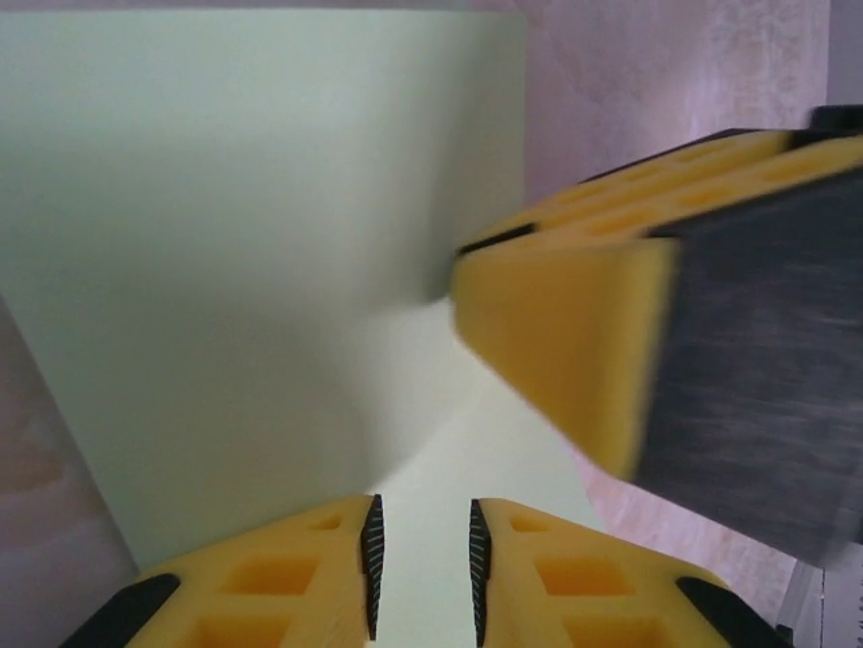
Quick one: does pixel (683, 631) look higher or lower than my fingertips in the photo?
lower
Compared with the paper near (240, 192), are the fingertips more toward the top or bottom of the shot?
bottom
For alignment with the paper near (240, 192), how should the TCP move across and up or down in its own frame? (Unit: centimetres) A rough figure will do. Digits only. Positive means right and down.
-3, -6
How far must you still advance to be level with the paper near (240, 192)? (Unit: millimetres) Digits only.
9
